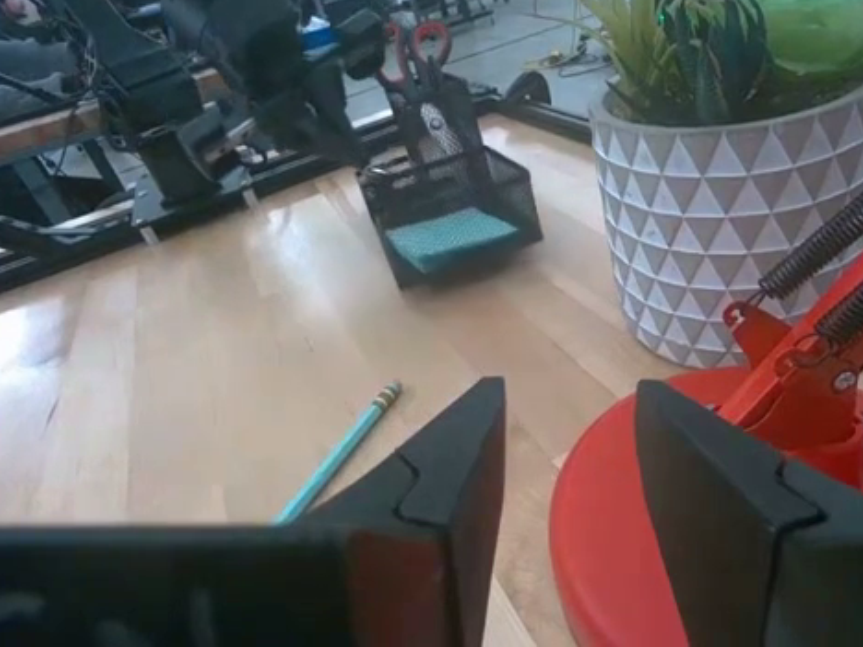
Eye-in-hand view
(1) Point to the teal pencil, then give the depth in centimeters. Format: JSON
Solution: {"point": [347, 443], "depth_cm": 30}
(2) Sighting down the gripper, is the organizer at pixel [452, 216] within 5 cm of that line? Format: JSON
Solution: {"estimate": false}
